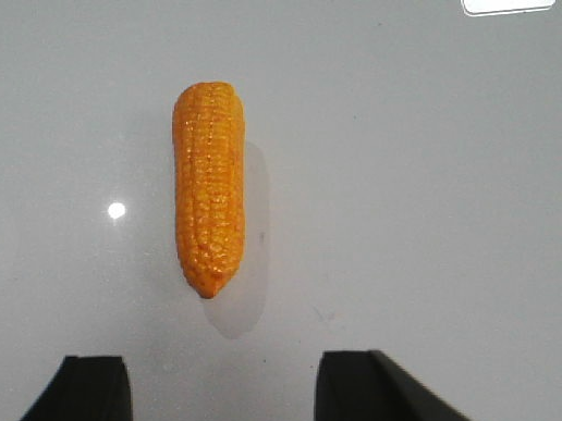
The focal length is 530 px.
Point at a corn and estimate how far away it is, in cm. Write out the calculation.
Position in the image: (207, 114)
Edge pixels: (208, 83), (208, 297)
Apparent span = 297 - 83 = 214 px
Real span ~ 12.9 cm
Depth = focal length * real span / apparent span = 530 * 12.9 / 214 = 31.9 cm
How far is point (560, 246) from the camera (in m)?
0.303
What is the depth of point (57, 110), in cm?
38.4
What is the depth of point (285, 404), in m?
0.283
